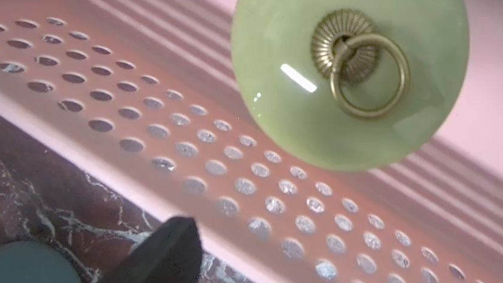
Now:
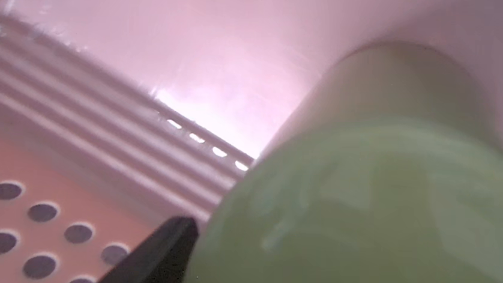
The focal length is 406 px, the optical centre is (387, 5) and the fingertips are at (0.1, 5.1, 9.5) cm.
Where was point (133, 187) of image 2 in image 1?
[184, 64]
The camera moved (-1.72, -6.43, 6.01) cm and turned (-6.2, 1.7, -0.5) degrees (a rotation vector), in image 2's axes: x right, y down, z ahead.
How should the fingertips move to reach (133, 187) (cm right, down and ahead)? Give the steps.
Same point in image 1: (184, 64)
Lens distortion: small
Without the rotation = (184, 64) rotated by (6.2, -1.7, 0.5) degrees = (170, 18)
Shift in y = 18 - 187 = -169 px
Pixels from centre = 18 - 5 = 13 px
Depth = (focal length · move down - pixels from centre · move ahead) / shift = (406 · (-6.43) - 13 · 6.01) / (-169) = (-2610.58 - 78.13) / (-169) = -2688.71 / (-169) = 15.9 cm
Right of the camera ≈ -10.0 cm
Down from the camera ≈ 6.7 cm
Offset = (right, down, depth) - fingertips = (-10.0, 6.7, 15.9) - (0.1, 5.1, 9.5) = (-10.1, 1.6, 6.4) cm
Would closing now pinch that exact spot? no
